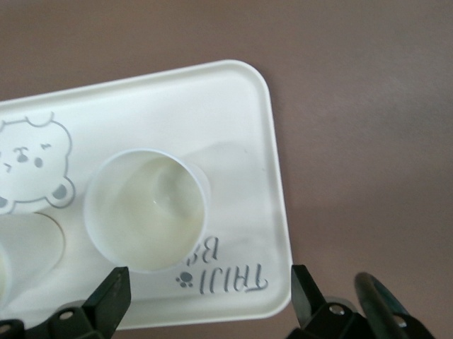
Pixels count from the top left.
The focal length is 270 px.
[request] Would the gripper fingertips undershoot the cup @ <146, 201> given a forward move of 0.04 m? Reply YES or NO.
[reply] YES.
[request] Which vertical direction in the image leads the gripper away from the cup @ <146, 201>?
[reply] Down.
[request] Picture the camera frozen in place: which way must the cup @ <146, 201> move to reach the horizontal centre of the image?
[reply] Right.
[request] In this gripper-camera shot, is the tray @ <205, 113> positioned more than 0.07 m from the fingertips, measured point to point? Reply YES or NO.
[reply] YES.
